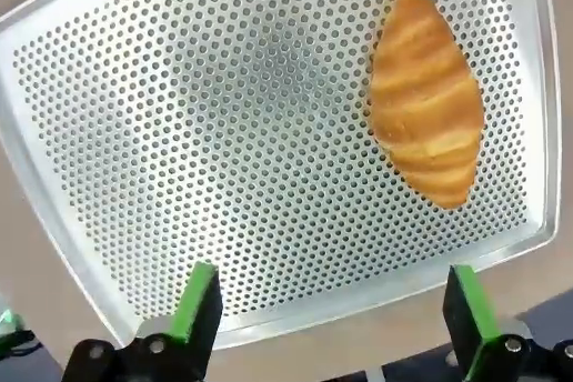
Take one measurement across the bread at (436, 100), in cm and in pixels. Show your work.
Actual size ≈ 6.9 cm
Opposite edges: (369, 100), (481, 100)
Apparent size = 481 − 369 = 112 px
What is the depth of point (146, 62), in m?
0.232
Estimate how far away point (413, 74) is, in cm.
22.4
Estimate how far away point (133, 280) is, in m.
0.289
